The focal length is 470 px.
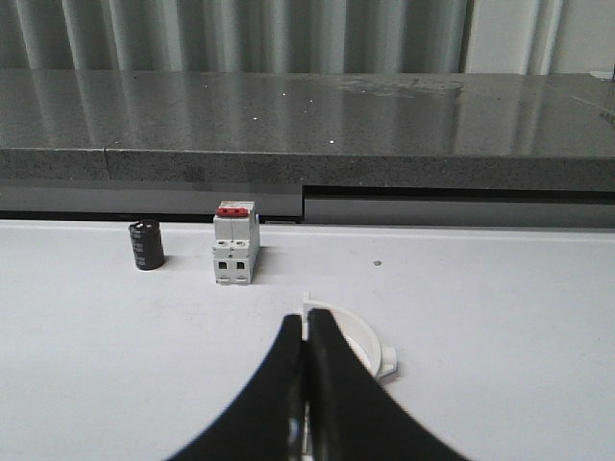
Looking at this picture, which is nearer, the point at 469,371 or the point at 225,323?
the point at 469,371

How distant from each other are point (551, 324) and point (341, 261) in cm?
20.4

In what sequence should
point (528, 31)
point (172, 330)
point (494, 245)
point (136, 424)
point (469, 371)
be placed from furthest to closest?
point (528, 31)
point (494, 245)
point (172, 330)
point (469, 371)
point (136, 424)

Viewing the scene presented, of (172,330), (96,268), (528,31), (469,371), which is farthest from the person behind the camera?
(528,31)

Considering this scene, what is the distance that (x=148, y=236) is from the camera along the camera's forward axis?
47.8 centimetres

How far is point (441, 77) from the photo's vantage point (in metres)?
1.00

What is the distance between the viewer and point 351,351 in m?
0.09

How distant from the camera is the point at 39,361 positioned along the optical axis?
377 millimetres

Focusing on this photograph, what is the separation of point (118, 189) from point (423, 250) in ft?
1.22

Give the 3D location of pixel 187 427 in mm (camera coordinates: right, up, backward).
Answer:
(-78, -140, -319)

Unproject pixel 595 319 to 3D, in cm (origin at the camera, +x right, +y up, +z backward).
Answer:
(25.8, -8.9, -42.3)

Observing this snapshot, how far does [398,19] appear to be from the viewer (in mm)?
1009

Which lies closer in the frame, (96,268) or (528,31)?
(96,268)

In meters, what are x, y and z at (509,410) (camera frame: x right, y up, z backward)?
(0.143, -0.133, -0.332)

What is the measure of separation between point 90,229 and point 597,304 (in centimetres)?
55.7

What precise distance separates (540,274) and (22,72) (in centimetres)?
108.3

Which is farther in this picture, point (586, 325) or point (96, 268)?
point (96, 268)

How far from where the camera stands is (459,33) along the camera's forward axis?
1038 mm

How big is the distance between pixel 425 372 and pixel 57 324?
31.6 cm

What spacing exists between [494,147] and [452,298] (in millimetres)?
207

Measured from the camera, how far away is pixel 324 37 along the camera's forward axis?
1043 mm

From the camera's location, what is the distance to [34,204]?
2.006ft

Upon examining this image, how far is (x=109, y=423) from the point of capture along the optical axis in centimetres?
32.3
